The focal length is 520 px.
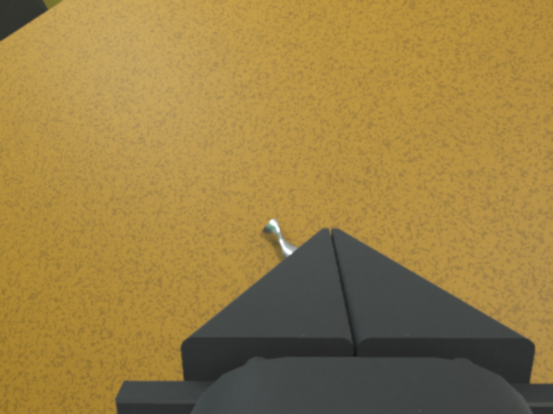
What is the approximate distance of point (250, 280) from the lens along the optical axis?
0.877 feet

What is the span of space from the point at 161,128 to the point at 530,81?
0.21m

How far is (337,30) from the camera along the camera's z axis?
31.7cm

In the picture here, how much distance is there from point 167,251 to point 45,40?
0.658 feet

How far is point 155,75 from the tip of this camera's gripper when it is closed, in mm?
219

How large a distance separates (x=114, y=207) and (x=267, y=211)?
0.09 metres

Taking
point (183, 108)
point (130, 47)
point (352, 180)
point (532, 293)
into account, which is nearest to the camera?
point (532, 293)

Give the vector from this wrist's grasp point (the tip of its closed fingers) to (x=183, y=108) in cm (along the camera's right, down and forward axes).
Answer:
(-7.5, -7.6, 15.4)

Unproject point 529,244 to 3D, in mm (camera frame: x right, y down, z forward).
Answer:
(118, 18, 243)

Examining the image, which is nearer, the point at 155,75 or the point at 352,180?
the point at 352,180

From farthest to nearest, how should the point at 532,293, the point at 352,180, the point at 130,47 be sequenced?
the point at 130,47 → the point at 352,180 → the point at 532,293

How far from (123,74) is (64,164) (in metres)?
0.07

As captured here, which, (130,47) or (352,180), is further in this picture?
(130,47)

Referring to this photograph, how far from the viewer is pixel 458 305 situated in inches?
4.11

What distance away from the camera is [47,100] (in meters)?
0.35

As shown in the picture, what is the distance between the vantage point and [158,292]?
27.6cm

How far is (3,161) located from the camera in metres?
0.34

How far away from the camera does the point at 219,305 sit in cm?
26.6

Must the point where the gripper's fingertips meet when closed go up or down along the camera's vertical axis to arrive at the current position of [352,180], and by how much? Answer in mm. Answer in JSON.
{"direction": "up", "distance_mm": 29}

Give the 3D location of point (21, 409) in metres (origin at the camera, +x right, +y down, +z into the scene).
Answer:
(-0.132, 0.105, 0.268)

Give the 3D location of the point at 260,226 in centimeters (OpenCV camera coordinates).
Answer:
(-0.9, 1.0, 27.8)

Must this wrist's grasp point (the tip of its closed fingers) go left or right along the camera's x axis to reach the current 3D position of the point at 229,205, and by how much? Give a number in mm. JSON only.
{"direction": "left", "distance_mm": 43}

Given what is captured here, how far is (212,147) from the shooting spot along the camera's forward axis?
30.5 centimetres

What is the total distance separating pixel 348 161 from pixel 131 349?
15.1 centimetres

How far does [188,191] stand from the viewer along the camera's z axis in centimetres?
29.7

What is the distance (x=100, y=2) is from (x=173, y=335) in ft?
0.83

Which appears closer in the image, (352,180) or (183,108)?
(352,180)
